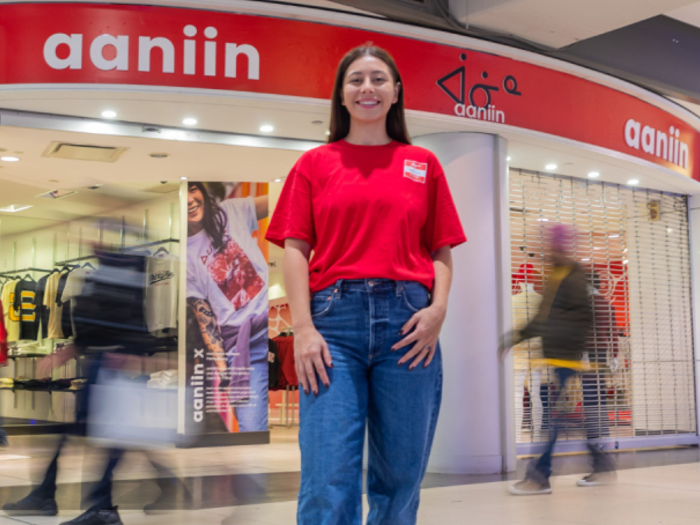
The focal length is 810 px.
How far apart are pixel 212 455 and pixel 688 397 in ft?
16.3

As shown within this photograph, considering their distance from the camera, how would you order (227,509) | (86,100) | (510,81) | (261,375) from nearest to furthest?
(227,509) → (86,100) → (510,81) → (261,375)

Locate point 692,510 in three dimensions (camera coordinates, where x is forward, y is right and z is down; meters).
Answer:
(4.22, 1.79, 1.29)

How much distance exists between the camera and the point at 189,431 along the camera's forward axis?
24.6ft

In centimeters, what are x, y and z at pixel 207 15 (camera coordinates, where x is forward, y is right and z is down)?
(522, -91, -158)

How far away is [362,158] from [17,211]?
28.0ft

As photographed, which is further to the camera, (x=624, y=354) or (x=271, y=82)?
(x=624, y=354)

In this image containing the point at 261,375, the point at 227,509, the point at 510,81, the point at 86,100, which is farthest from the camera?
the point at 261,375

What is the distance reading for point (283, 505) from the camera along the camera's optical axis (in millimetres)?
4323

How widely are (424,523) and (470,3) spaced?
355 centimetres

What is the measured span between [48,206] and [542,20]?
5.87 metres

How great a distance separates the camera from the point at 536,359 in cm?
681

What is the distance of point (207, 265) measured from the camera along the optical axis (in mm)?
7726

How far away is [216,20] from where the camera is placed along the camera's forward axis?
524 centimetres

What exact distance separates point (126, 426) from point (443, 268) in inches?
97.7

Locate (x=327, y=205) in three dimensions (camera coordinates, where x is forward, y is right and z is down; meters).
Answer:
(1.82, -0.05, -0.13)

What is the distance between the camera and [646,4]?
212 inches

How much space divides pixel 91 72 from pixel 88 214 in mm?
5111

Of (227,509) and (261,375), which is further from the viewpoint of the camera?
(261,375)

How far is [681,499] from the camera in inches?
182

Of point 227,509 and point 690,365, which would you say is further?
point 690,365

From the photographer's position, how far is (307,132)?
19.5 ft

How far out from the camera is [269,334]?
1293 centimetres
